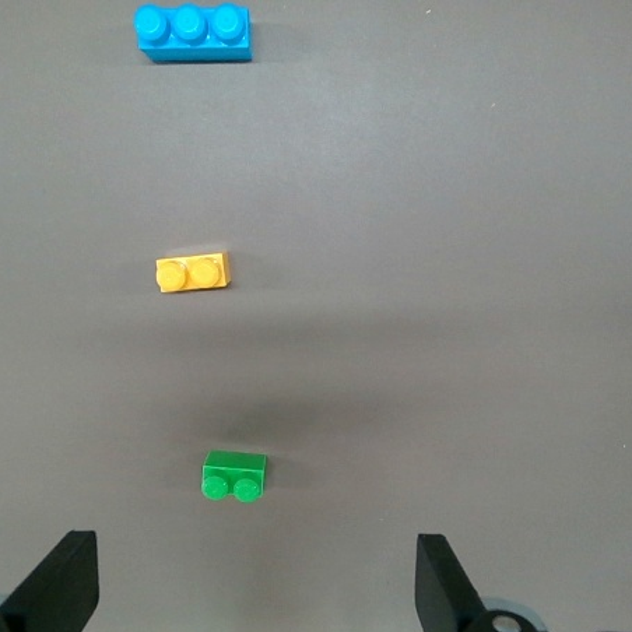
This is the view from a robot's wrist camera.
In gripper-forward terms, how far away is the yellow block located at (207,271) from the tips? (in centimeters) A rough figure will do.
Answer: 35 cm
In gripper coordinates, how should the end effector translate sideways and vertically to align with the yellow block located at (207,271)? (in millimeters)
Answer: Left: 71 mm; up: 97 mm
